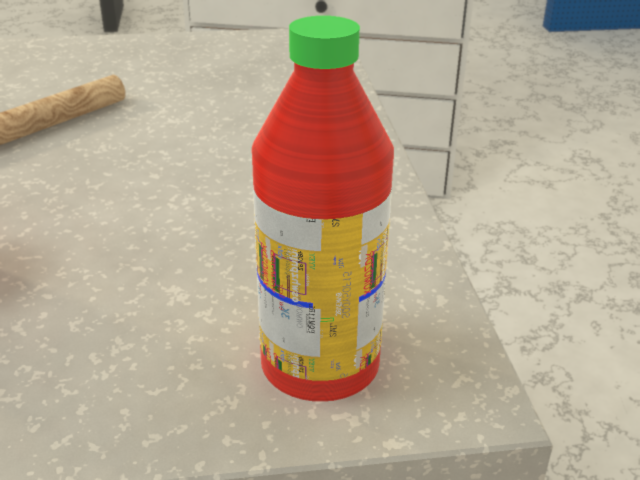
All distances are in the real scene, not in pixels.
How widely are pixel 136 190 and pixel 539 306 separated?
1190mm

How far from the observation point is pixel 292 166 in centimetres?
33.5

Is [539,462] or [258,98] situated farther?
[258,98]

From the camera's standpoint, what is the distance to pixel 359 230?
352mm

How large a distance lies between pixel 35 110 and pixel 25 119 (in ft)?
0.04

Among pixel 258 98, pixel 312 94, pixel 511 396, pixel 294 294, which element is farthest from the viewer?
pixel 258 98

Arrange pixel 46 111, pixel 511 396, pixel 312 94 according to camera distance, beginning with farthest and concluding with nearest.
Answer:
pixel 46 111
pixel 511 396
pixel 312 94

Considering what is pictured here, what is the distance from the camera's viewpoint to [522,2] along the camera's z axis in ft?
11.08

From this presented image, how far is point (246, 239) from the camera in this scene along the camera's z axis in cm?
53.2

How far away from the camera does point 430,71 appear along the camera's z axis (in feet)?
5.83

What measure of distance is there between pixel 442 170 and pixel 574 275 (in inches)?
16.31

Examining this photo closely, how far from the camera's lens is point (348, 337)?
384mm

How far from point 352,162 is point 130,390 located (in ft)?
0.58

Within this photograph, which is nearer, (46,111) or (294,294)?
(294,294)

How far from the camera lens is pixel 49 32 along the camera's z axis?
2993mm

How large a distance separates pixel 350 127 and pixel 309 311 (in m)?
0.09

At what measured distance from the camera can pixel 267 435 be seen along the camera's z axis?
38.5 centimetres

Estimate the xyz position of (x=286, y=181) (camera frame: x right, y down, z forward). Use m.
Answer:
(-0.015, -0.025, 0.337)

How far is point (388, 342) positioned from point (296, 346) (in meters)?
0.08

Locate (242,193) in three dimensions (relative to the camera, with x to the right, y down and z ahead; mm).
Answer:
(-58, -35, 584)

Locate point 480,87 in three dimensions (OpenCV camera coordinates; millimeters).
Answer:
(531, -505, 2576)

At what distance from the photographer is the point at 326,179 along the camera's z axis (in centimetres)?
33.3
